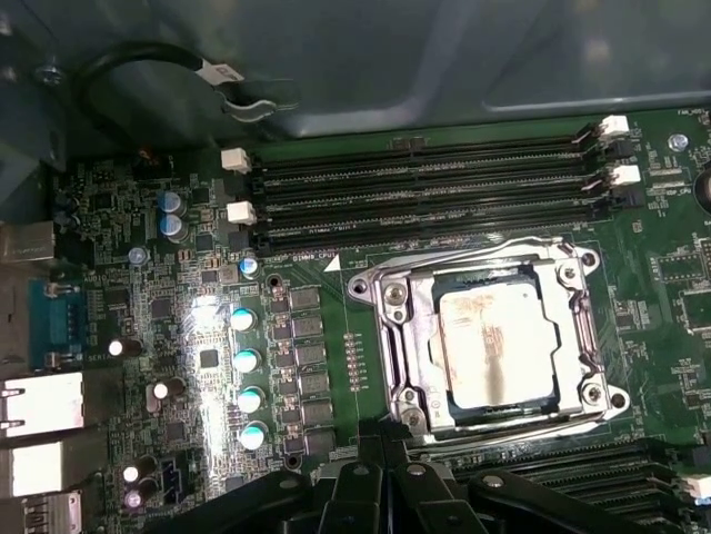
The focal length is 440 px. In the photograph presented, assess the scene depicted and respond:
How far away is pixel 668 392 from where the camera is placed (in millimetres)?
173

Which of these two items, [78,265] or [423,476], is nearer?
[423,476]

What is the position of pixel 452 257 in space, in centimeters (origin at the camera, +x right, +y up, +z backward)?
(3.9, 0.6, -17.4)

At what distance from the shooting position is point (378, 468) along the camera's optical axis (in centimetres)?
11.5

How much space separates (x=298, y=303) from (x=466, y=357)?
0.065 m

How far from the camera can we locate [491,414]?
163 millimetres

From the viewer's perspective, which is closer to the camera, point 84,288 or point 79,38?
point 79,38

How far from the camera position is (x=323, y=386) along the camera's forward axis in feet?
0.518

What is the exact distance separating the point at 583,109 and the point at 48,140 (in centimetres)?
19.9

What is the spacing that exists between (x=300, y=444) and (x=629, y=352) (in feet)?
0.440

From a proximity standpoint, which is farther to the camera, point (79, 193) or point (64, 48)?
point (79, 193)

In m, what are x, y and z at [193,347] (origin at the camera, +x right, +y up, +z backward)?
(-0.059, -0.028, -0.164)

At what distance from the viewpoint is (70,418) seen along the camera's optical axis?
130mm

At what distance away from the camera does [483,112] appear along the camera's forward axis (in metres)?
0.180

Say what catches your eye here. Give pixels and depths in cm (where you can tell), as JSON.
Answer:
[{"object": "thin wire lever", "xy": [541, 431]}, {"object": "cpu cover", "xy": [403, 334], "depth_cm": 16.4}]

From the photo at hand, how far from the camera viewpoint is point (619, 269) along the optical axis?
0.180 meters

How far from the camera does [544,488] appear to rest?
0.341ft

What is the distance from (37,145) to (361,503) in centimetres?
12.7
